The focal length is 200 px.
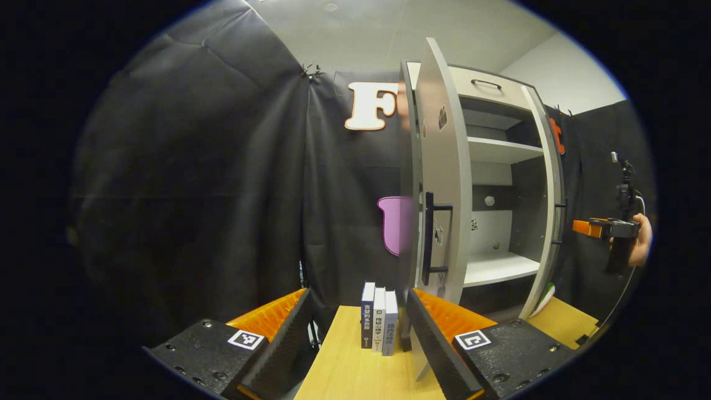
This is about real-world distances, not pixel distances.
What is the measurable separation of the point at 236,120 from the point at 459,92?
24.61 inches

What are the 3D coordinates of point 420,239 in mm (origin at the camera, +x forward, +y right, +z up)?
(423, 149, -101)

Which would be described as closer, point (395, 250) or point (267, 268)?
point (267, 268)

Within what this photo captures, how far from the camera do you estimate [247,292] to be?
0.43 meters

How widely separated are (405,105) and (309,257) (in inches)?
28.54

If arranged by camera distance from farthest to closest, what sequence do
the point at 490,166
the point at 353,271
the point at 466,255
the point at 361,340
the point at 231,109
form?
1. the point at 353,271
2. the point at 490,166
3. the point at 361,340
4. the point at 231,109
5. the point at 466,255

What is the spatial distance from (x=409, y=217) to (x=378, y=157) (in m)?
0.42

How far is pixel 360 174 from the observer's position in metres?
0.82

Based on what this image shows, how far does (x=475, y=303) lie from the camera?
550 mm

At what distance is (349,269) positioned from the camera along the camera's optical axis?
824 millimetres

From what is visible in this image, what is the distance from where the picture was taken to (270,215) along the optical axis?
0.59 meters

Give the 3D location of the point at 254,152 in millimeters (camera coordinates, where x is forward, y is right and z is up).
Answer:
(509, -294, 160)

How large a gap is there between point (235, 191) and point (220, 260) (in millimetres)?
200

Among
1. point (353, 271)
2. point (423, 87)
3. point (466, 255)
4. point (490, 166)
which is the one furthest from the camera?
point (353, 271)

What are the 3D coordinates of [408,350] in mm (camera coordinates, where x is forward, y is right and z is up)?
(453, 173, -569)

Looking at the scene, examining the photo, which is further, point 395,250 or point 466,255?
point 395,250

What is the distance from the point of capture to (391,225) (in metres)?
0.80

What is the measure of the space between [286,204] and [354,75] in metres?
0.82

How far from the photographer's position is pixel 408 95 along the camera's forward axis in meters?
0.44

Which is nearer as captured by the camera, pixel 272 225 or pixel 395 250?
pixel 272 225

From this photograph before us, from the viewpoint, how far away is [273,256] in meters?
0.58

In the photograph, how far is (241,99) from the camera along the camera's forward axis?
0.41 m

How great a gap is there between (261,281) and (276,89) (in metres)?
0.74
